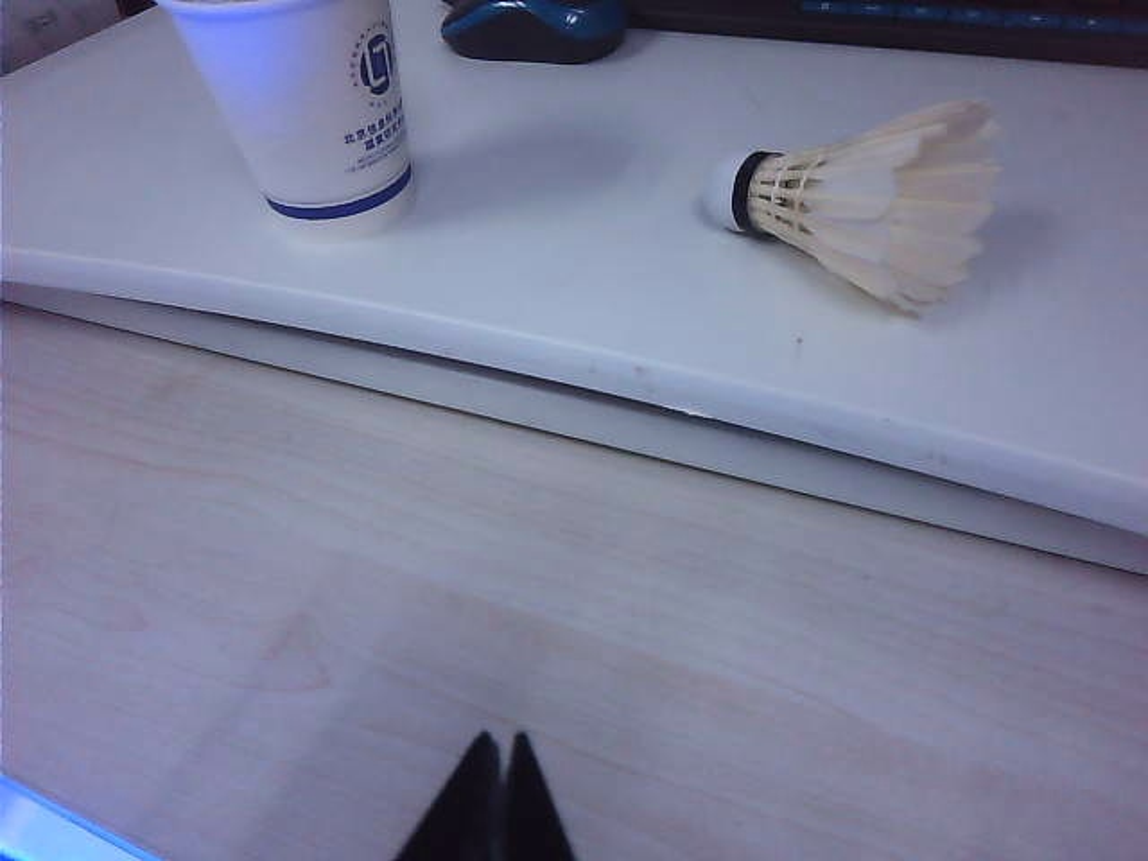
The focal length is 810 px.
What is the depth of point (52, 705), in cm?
24.4
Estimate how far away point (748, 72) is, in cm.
38.4
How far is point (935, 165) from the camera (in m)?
0.232
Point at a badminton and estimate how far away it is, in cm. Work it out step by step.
Location: (870, 198)
Edge pixels: (843, 142), (885, 302)
Apparent size = √((885 - 843)² + (302 - 142)²) = 165 px
True size ≈ 4.9 cm
Depth = focal length · true size / apparent size = 810 · 4.9 / 165 = 24.1 cm
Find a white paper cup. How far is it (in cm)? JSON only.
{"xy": [313, 110], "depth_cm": 26.2}
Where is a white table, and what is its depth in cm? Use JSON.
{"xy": [594, 271], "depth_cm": 27.9}
